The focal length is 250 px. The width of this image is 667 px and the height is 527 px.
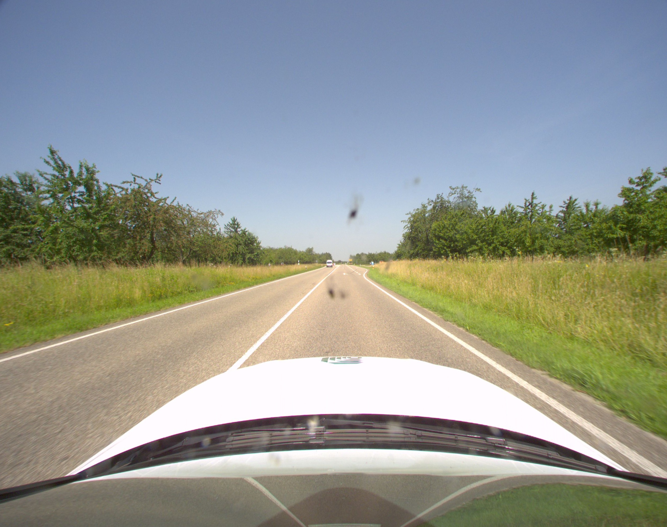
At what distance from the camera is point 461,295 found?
10024 millimetres

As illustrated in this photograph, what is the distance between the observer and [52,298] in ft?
25.7

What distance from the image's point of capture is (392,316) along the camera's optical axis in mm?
7073

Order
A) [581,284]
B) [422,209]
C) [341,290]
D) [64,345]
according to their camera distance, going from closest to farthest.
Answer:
1. [64,345]
2. [581,284]
3. [341,290]
4. [422,209]

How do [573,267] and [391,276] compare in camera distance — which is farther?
[391,276]

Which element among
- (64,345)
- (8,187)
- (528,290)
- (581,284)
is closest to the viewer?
(64,345)

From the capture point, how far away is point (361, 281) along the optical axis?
20.8 meters

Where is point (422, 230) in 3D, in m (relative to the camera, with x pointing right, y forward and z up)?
(14.22, 41.87, 5.23)

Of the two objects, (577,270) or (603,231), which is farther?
(603,231)

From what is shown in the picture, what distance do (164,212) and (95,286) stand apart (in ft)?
51.8

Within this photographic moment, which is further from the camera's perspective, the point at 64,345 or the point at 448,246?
the point at 448,246

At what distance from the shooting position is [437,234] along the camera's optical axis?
32.1m

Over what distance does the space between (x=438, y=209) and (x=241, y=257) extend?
33459 millimetres

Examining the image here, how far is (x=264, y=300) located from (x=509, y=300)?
8.71 m

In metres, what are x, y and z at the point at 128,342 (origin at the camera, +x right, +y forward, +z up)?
(-4.12, 4.91, -1.57)

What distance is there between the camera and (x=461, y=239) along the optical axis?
26851 mm

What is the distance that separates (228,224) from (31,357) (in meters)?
40.7

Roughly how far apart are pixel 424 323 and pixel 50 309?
34.6 feet

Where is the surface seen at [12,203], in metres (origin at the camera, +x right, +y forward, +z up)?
(-28.02, 21.47, 4.93)

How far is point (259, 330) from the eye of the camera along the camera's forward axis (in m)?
5.77

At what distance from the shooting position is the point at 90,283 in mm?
9957

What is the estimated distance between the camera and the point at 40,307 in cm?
708

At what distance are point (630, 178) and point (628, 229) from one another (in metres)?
2.86
